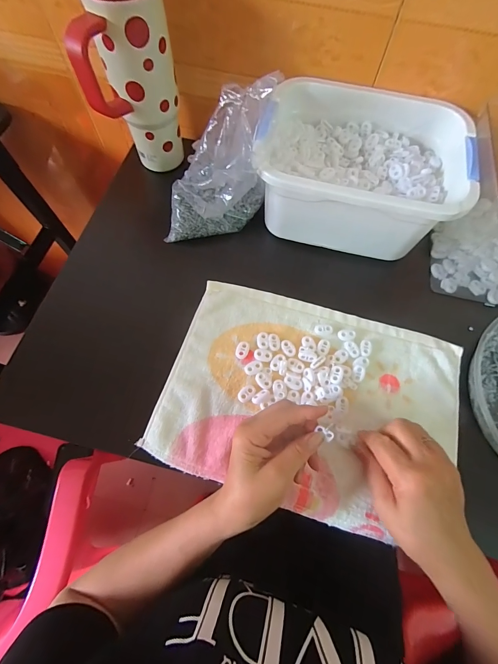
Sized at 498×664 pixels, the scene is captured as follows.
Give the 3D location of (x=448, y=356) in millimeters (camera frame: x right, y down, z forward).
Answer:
(247, 30, 378)

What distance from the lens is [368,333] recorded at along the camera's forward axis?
39.1 cm

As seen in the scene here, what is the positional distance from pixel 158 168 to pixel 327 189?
0.297 metres

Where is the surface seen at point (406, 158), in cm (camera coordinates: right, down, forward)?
(20.8, -23.0, 40.2)

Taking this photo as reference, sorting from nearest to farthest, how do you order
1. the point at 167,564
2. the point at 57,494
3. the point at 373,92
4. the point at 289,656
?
the point at 289,656, the point at 167,564, the point at 373,92, the point at 57,494

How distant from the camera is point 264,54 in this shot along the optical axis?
0.397 m

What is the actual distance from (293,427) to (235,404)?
73 mm

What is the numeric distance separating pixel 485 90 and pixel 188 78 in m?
0.396

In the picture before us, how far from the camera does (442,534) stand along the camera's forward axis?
0.833ft

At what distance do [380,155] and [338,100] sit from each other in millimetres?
94

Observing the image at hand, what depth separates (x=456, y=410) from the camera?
358 mm

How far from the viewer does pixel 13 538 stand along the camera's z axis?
69.7 cm

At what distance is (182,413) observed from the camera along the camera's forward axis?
1.148ft

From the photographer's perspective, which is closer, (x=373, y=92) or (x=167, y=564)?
(x=167, y=564)

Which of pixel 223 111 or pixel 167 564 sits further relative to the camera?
pixel 223 111

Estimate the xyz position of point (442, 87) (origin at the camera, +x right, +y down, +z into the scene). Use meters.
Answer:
(0.247, -0.311, 0.385)

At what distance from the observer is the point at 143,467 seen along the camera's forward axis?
103.6 cm

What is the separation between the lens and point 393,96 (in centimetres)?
39.7

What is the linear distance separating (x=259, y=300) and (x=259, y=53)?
32.2 cm

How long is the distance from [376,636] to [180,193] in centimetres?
68.3

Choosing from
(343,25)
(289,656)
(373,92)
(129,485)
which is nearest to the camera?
(289,656)

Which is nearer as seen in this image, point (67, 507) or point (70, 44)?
point (70, 44)

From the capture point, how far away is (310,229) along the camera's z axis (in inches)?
16.10
